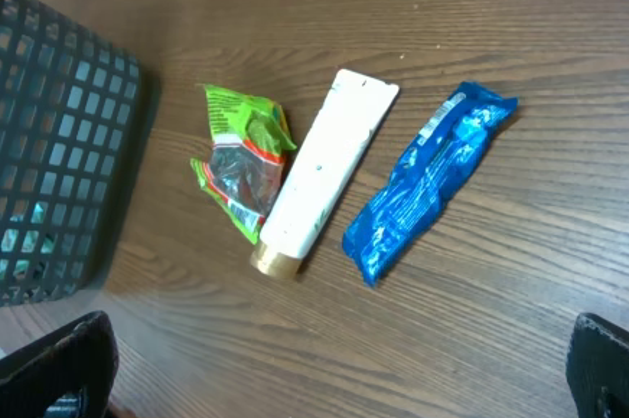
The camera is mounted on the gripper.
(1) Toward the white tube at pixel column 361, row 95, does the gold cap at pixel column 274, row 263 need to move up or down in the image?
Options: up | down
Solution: up
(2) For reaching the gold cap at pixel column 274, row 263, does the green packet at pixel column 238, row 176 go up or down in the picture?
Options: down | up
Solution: down
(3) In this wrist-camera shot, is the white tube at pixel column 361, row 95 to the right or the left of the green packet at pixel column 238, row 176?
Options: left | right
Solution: right
